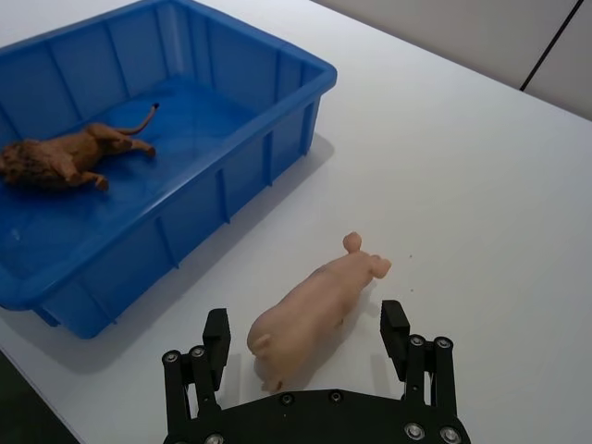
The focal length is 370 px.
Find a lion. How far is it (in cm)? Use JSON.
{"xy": [69, 157], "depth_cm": 23.6}
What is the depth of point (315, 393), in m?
0.113
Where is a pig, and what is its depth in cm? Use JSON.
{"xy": [319, 300], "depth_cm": 17.7}
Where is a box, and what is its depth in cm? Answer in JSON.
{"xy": [319, 78], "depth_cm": 25.0}
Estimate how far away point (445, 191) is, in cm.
29.9
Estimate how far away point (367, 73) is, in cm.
39.9
